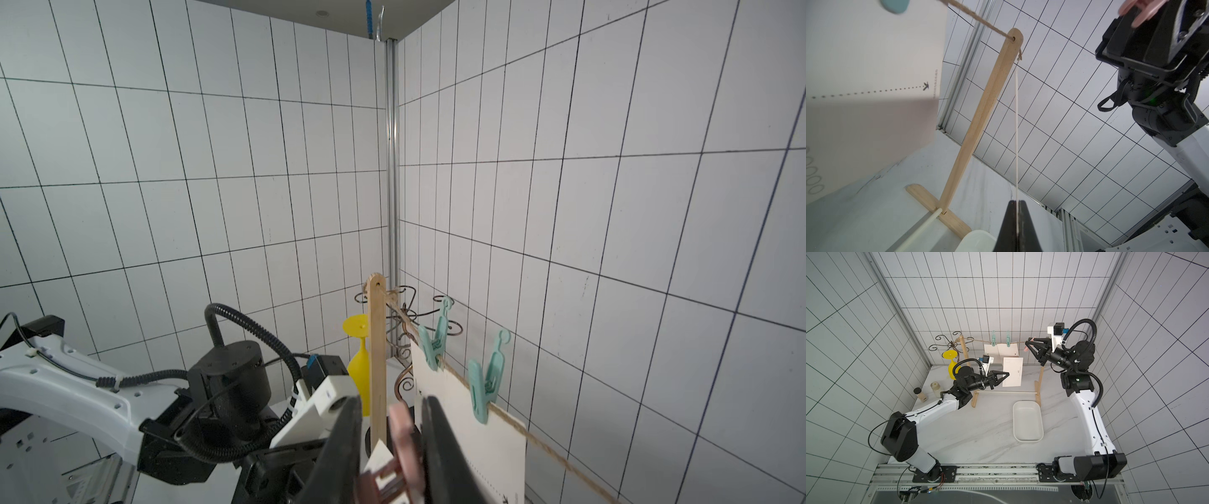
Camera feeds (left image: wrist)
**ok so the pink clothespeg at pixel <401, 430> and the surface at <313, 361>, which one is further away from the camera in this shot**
surface at <313, 361>

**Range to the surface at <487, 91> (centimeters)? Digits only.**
55.9

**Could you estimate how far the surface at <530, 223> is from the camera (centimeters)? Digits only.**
51.8

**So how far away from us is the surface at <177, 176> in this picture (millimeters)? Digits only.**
625

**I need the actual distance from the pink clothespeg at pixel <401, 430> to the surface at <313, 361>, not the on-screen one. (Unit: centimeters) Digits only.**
21.8

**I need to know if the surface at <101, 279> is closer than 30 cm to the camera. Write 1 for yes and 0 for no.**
0

